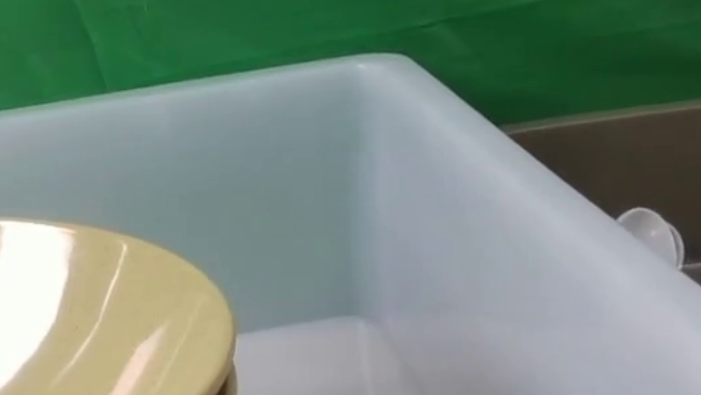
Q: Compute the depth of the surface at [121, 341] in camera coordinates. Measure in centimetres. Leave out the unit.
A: 40.0
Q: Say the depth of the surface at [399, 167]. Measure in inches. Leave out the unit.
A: 24.7
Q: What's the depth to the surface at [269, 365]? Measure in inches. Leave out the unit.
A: 25.8
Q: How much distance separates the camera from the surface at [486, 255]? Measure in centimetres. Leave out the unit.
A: 51.6
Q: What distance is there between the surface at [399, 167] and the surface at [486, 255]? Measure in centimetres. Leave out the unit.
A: 12.2
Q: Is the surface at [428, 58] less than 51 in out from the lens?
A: Yep.
